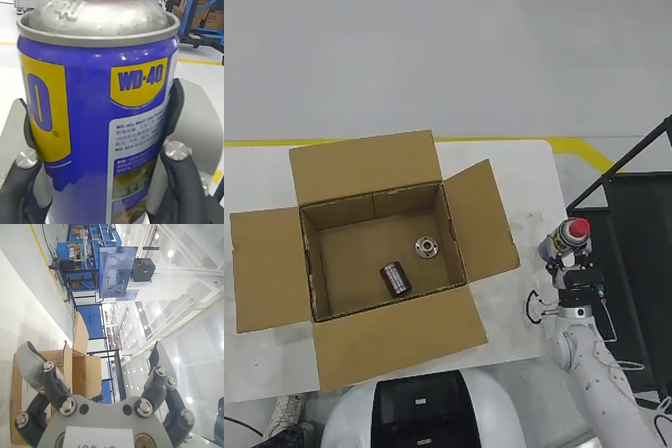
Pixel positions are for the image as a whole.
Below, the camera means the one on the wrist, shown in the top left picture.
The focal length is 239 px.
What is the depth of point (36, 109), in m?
0.09
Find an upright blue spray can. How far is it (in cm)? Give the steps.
Location: (94, 125)
Opposite edges: (22, 73), (174, 75)
Size in pixels = √((174 - 22)² + (75 - 73)²) = 152 px
Physical size ≈ 5.5 cm
Depth = focal length × physical size / size in pixels = 239 × 5.5 / 152 = 8.6 cm
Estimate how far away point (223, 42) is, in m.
2.78
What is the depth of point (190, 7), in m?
2.46
